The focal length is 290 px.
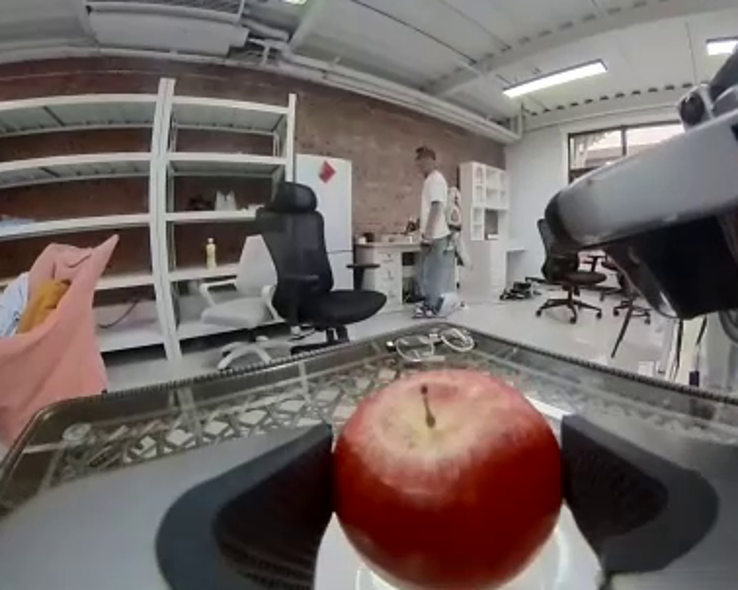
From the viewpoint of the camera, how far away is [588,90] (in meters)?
2.470

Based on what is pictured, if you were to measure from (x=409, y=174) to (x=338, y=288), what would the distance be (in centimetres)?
164.2

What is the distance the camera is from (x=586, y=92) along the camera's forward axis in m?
2.528

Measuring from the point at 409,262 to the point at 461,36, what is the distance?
87.59 inches

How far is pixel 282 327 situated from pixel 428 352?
191.3cm

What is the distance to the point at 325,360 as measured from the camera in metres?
0.384

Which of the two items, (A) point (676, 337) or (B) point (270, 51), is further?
(B) point (270, 51)

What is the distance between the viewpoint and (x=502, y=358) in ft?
1.193

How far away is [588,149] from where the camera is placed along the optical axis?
10.242 ft

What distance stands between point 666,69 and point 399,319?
12.429ft

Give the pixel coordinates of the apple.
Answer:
(446, 479)

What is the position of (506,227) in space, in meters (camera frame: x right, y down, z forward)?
(2.079, -1.046, 4.101)

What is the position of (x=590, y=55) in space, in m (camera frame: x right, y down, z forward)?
(2.021, -2.379, 1.839)

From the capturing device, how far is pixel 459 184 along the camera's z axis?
354.7 cm

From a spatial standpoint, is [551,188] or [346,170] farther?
[551,188]

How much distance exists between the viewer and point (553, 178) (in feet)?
11.450

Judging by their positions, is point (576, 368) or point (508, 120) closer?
point (576, 368)

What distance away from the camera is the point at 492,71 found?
7.412ft
